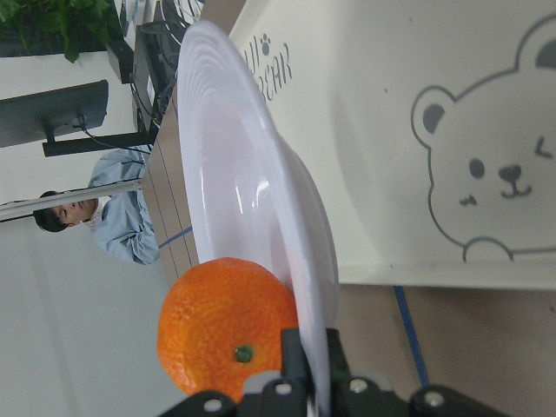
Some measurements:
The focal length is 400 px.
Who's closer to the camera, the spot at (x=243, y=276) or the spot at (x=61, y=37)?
The spot at (x=243, y=276).
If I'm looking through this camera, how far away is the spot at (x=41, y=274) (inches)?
About 80.5 inches.
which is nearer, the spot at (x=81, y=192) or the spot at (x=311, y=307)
The spot at (x=311, y=307).
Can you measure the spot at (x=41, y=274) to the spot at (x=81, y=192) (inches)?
About 42.1 inches.
